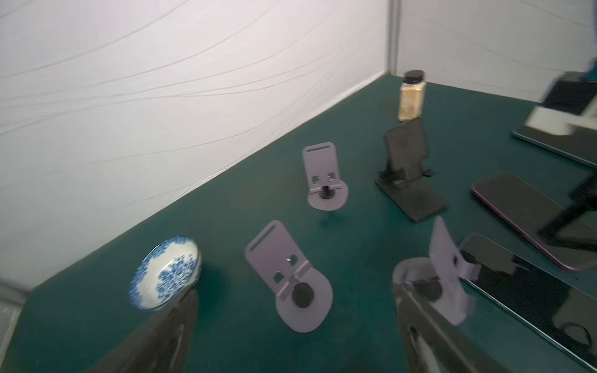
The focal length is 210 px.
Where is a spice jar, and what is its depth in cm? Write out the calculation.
Pixel: (412, 96)
Endpoints: (400, 94), (423, 97)
Size in pixels = √((423 - 400)² + (97 - 94)²) = 23 px
Physical size ≈ 5.1 cm
Distance = focal length × physical size / size in pixels = 210 × 5.1 / 23 = 46.6 cm
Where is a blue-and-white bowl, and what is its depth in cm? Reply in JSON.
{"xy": [166, 271], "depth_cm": 39.0}
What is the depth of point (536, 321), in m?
0.233
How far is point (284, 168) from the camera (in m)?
0.537
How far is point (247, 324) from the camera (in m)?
0.310
